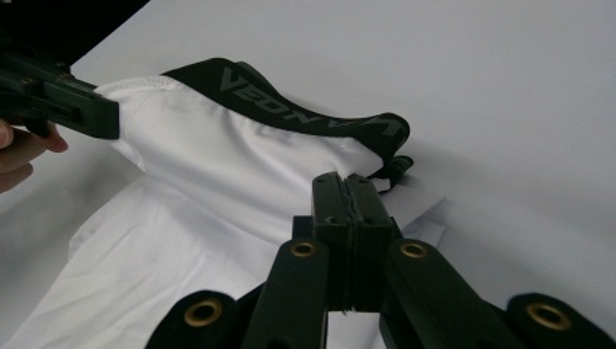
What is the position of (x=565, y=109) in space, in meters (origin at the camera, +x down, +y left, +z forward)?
(-0.033, -0.131, 0.159)

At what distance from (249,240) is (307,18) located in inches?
8.84

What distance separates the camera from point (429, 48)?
21.9 cm

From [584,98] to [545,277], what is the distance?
0.322 ft

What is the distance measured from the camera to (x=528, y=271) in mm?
127

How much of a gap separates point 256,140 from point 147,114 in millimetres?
68

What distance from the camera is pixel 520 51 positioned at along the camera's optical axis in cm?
18.9

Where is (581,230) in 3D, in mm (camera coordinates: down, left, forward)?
(22, -113, 128)

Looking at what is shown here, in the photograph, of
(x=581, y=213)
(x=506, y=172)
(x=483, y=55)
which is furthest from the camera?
(x=483, y=55)

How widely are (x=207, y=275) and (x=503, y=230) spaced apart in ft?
0.51

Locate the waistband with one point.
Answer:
(289,108)

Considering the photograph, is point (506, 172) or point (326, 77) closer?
point (506, 172)

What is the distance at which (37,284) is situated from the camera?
0.24 meters

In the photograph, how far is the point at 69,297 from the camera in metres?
0.21

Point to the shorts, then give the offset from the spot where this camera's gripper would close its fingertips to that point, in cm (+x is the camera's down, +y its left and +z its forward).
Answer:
(217, 182), offset (-0.5, 5.1, 3.5)

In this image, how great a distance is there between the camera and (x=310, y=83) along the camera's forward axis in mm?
245

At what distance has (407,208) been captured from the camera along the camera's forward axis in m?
0.15

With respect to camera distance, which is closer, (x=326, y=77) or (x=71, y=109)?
(x=71, y=109)

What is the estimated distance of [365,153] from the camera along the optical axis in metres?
0.13
